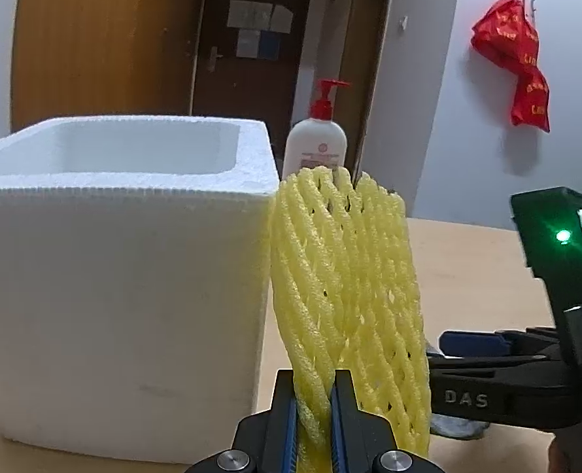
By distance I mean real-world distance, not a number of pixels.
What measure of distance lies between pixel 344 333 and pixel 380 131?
88.34 inches

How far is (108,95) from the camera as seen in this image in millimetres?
1486

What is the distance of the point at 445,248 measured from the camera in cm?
55.6

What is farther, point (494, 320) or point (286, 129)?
point (286, 129)

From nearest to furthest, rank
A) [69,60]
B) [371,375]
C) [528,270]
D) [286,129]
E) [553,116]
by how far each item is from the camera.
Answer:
[371,375]
[528,270]
[69,60]
[553,116]
[286,129]

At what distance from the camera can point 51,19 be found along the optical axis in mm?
1293

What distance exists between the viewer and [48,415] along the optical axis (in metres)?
0.172

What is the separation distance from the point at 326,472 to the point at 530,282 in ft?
1.647

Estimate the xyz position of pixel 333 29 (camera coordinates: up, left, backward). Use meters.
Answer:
(1.868, -0.359, -3.274)

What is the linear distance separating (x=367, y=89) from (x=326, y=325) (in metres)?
2.731

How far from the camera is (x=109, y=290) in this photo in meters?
0.146

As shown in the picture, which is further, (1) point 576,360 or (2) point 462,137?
(2) point 462,137

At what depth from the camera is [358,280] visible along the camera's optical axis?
128 mm

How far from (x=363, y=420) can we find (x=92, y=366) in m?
0.129

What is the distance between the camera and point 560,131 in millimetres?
1700

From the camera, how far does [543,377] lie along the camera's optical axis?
136mm

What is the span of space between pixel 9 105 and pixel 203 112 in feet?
8.857

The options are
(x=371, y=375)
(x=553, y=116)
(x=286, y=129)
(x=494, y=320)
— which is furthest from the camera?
(x=286, y=129)

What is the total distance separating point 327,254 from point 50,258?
0.347ft

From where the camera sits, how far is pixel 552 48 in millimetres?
1509

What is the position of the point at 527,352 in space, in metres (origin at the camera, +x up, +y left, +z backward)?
(-0.069, -0.147, -0.213)

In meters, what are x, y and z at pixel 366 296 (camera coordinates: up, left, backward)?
(-0.019, -0.024, -0.127)

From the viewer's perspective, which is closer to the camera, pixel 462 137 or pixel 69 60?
pixel 69 60
